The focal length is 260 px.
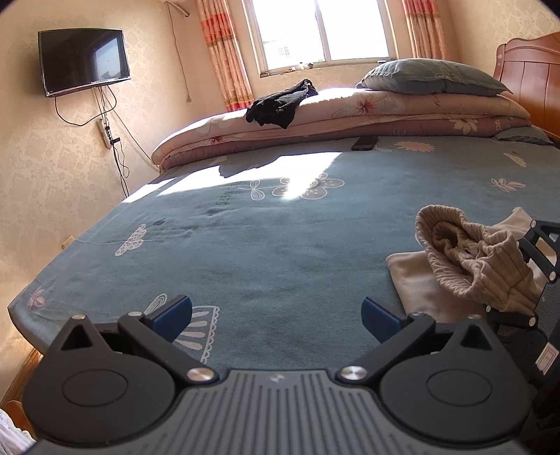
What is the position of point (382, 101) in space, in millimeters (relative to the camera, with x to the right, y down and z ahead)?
(423, -543, 887)

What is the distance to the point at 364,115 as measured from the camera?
0.931 meters

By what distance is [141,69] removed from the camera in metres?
1.539

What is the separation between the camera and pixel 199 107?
2.370 metres

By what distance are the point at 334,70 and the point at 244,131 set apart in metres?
1.726

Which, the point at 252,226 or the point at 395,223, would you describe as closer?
the point at 395,223

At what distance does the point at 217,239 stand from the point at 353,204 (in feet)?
0.907

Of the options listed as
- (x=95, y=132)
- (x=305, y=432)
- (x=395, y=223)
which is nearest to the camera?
(x=305, y=432)

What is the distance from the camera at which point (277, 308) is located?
1.059 ft

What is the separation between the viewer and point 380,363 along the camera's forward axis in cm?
6.3

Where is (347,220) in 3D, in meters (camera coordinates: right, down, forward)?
(0.126, -0.028, 0.459)

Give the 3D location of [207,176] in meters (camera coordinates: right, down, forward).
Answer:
(-0.243, -0.208, 0.871)

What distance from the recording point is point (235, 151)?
1104mm

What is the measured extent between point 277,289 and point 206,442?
31.6 centimetres

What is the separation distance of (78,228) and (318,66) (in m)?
2.431

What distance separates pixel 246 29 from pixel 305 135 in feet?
6.491

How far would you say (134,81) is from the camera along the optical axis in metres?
1.492

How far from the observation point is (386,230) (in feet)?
1.341

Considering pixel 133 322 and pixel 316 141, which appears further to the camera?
pixel 316 141

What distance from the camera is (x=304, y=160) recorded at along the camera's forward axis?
808mm

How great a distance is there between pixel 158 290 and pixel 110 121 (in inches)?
61.01

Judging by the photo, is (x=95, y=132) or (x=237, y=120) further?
(x=95, y=132)

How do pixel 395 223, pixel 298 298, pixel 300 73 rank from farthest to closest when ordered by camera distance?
1. pixel 300 73
2. pixel 395 223
3. pixel 298 298
